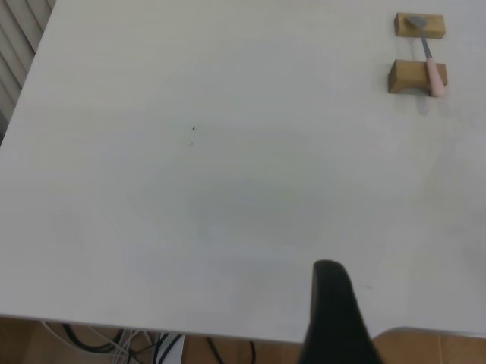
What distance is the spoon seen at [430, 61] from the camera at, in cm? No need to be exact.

about 56 centimetres

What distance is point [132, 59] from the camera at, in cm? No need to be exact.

about 60 centimetres

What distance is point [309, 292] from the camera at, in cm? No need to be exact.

about 47 centimetres

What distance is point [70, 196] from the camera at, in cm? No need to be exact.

about 51 centimetres

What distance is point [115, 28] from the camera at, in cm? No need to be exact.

about 63 centimetres

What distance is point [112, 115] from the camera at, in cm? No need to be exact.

about 56 centimetres

